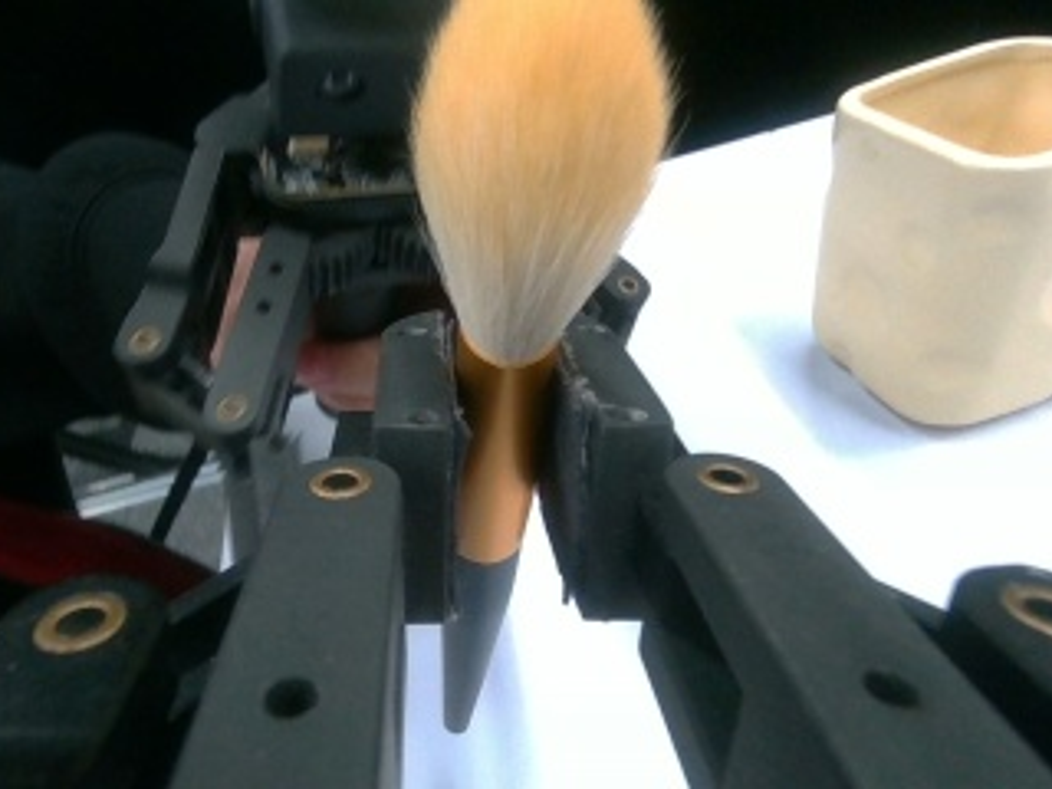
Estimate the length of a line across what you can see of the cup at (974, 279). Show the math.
True size ≈ 13.7 cm
Endpoints: (974, 47), (974, 422)
Apparent size = 422 − 47 = 375 px
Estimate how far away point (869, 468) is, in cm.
26.9
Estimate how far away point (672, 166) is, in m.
0.49
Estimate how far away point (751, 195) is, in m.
0.43
